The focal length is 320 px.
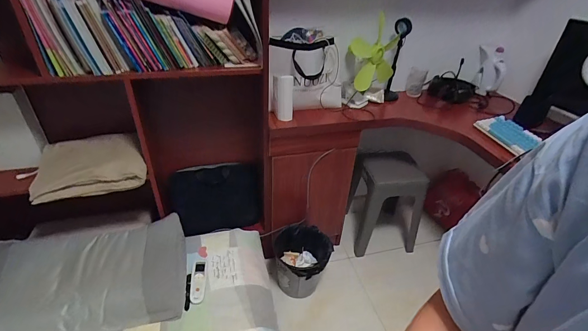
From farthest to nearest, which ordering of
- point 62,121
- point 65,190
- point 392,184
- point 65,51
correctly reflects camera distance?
1. point 392,184
2. point 62,121
3. point 65,190
4. point 65,51

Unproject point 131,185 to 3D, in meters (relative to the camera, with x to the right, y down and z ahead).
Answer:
(-0.591, 0.072, 1.145)

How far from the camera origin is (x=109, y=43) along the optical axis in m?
0.93

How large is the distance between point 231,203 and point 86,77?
0.74m

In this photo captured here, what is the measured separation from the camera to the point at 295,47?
112.5 cm

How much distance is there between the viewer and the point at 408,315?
1.46m

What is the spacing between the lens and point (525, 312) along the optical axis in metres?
0.24

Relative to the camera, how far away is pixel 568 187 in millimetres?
203

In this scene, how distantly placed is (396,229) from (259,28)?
1.41m

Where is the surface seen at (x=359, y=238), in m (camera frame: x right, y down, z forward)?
(0.371, 0.412, 1.785)

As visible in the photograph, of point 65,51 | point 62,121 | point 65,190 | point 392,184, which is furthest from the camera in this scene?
point 392,184

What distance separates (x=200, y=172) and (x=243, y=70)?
56.5cm

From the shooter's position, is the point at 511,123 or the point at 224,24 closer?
the point at 224,24

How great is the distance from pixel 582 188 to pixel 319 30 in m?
1.26

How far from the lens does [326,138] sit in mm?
1293

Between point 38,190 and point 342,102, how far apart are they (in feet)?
4.01

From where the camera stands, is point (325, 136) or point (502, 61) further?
point (502, 61)

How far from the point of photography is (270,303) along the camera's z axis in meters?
1.22

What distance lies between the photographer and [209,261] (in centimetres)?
125.7

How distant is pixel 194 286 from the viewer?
3.833 ft

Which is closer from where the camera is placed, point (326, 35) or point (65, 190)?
point (65, 190)

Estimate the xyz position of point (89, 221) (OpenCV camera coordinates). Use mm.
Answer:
(-914, 249, 1412)

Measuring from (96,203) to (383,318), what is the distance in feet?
4.49
